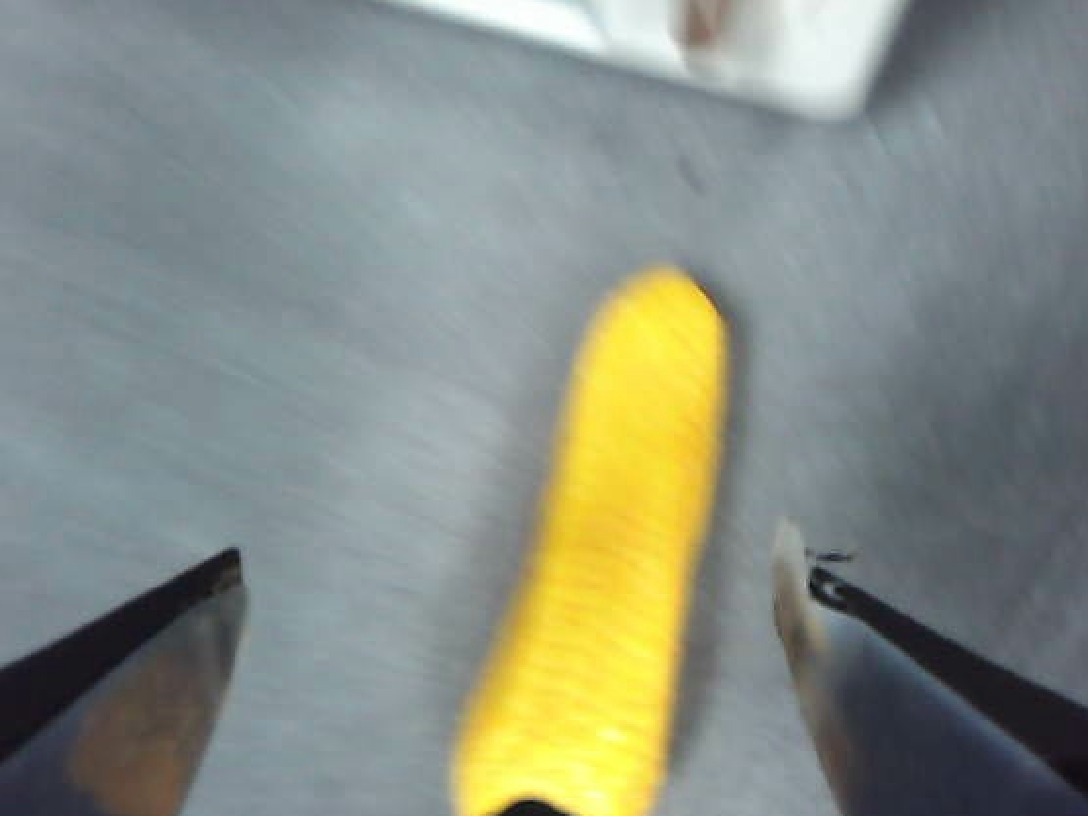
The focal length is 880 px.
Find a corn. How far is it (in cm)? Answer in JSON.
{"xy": [610, 542], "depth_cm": 20.5}
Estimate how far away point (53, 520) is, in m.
0.24
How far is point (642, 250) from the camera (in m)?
0.24
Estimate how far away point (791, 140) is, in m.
0.24
